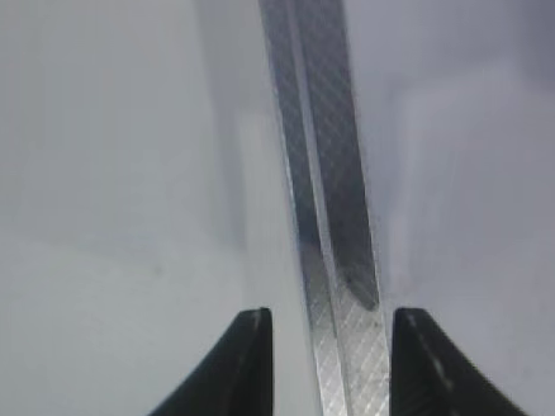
How much more remote from the camera is the spot at pixel (160, 19) than the spot at pixel (252, 341)?
=> 3.1 cm
Estimate the distance from the camera to the spot at pixel (67, 154).
=> 14.0 cm
How far into the scene is the spot at pixel (112, 354), counting from the camera?
=> 14.9 cm
